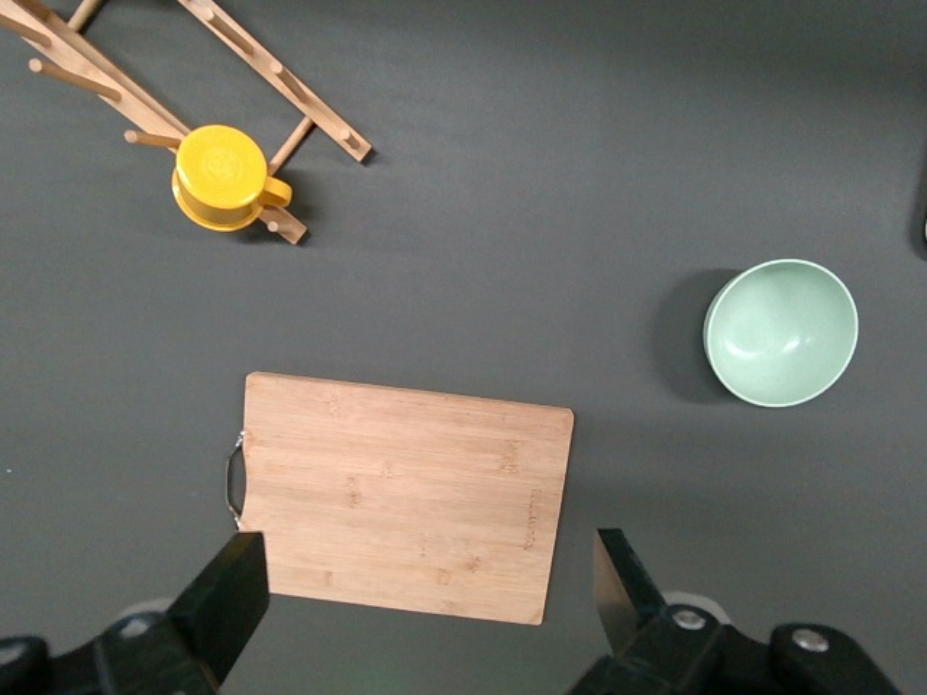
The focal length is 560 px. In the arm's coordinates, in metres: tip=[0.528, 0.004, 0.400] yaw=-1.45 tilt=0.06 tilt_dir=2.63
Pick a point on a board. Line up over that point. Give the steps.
Board: pixel (399, 493)
Going straight down, the gripper lands at: (473, 359)
Gap right in the picture ~ -0.079 m
Gap up in the picture ~ -0.136 m
Picture right, in the arm's axes = (cos(yaw), sin(yaw)) = (cos(-1.45), sin(-1.45)) = (0.121, -0.993)
Picture up, in the arm's axes = (-sin(yaw), cos(yaw)) = (0.993, 0.121)
Move = gap right * picture right + gap up * picture up = -0.079 * (0.121, -0.993) + (-0.136) * (0.993, 0.121) = (-0.145, 0.062) m
Target = tip + move = (0.528, 0.004) + (-0.145, 0.062) = (0.383, 0.066) m
Distance to move = sqrt((-0.145)**2 + 0.062**2) = 0.158 m
Lined up to begin with (within 0.02 m)? 0.158 >= 0.02, so no
